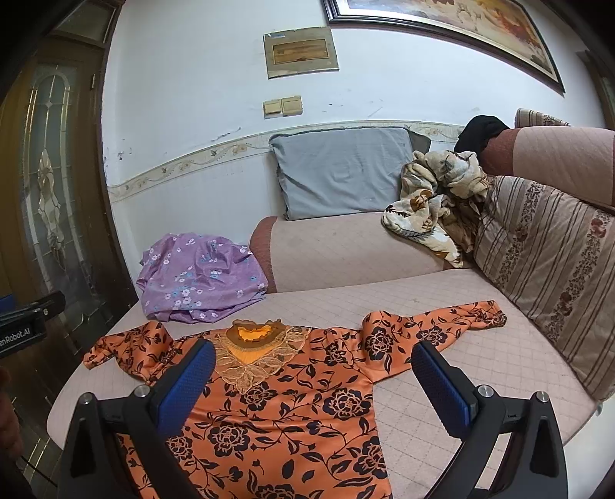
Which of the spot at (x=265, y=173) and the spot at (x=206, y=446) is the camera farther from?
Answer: spot at (x=265, y=173)
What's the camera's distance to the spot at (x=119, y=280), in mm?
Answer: 1003
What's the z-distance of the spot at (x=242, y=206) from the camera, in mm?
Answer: 1034
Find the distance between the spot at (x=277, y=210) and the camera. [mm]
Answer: 1040
